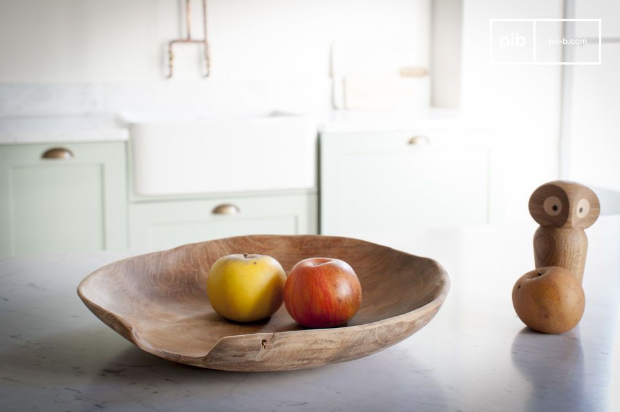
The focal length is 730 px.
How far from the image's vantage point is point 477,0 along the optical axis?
3.19m

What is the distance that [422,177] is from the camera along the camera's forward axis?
2.84m

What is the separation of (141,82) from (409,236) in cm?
206

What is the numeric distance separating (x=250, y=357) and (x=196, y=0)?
8.89ft

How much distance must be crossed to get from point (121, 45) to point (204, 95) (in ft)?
1.32

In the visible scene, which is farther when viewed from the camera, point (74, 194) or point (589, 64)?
point (589, 64)

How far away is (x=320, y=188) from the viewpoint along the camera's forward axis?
2721 mm

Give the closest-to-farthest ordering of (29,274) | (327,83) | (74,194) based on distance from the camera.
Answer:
(29,274) < (74,194) < (327,83)

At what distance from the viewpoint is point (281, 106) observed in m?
3.30

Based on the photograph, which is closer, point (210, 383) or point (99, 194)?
point (210, 383)

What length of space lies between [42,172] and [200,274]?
65.8 inches

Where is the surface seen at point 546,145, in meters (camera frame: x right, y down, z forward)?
(1.11, -0.28, 3.44)

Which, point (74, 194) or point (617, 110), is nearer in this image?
point (74, 194)

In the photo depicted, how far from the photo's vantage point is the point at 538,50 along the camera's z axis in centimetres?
335

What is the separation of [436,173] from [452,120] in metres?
0.21

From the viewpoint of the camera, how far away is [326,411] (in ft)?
2.12

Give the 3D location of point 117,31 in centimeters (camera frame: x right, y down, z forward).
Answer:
(-81, -74, 308)

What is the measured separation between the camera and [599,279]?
1085 millimetres

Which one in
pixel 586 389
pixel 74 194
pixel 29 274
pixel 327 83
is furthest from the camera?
pixel 327 83

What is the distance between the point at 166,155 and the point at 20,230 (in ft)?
1.82

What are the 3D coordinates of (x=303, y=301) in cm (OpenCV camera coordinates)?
(-1, 10, 78)

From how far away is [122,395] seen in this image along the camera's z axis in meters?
0.68

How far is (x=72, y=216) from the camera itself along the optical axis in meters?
2.53
